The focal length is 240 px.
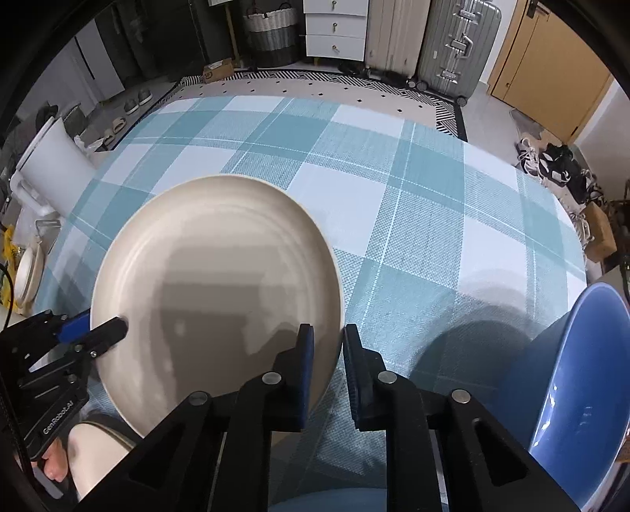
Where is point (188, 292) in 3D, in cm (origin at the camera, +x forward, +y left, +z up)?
(17.4, 11.2, -1.7)

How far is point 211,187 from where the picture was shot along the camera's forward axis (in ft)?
0.56

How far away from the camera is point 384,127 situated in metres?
0.21

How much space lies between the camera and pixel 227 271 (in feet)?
0.58

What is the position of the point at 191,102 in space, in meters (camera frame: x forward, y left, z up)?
(0.258, 0.206, 0.259)

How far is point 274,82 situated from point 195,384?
57.34 inches

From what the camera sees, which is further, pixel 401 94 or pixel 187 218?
pixel 401 94

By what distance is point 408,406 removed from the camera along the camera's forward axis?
0.06m

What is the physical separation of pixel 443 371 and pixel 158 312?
22.5cm

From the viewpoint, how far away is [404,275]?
0.504 ft

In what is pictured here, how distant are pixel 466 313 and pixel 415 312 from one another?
0.04 metres

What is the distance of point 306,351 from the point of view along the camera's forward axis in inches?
3.78

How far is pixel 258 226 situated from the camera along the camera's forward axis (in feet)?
0.59

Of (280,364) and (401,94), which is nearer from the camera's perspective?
(280,364)

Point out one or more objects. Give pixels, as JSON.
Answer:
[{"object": "blue bowl", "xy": [570, 394]}]

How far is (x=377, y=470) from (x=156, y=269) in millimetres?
234

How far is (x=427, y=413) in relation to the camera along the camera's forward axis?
65mm

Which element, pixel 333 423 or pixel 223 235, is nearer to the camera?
pixel 333 423
